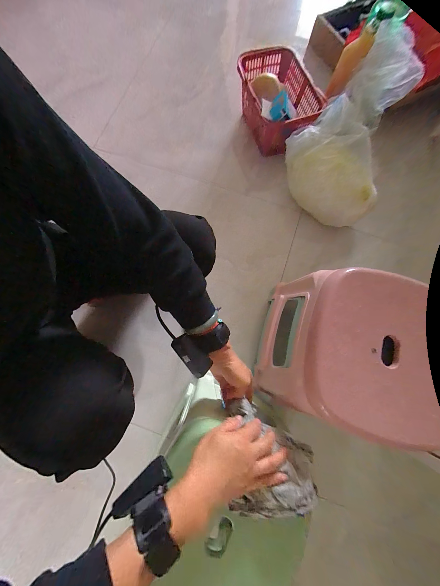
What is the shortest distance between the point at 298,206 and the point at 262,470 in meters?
0.707

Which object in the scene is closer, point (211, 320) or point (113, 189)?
point (113, 189)

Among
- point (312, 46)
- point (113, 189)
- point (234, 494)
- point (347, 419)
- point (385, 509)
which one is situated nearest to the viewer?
point (113, 189)

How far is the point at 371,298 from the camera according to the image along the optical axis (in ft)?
1.143

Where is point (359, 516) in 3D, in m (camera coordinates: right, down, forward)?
(0.366, 0.588, 0.546)

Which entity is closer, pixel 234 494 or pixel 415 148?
pixel 234 494

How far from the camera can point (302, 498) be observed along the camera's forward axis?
0.294 metres

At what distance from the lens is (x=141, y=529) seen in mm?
216

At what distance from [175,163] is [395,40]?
0.653 meters

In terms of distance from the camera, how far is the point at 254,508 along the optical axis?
0.989ft

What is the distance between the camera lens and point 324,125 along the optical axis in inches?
23.67

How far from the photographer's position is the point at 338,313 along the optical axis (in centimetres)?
33.7

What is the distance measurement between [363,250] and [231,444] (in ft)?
2.374

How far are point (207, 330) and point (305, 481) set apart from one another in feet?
0.865

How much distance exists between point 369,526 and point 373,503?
0.052m

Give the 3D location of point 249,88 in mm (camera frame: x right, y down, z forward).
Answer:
(92, -636, 647)

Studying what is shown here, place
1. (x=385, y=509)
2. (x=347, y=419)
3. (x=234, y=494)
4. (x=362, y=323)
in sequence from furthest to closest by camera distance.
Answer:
(x=385, y=509) > (x=362, y=323) > (x=347, y=419) > (x=234, y=494)

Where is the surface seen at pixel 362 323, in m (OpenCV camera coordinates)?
(0.232, 0.050, 0.340)

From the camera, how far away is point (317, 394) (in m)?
0.324

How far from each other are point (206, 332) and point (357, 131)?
2.210 feet

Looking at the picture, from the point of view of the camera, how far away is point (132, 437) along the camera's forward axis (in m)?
0.561

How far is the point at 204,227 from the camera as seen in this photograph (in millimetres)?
377
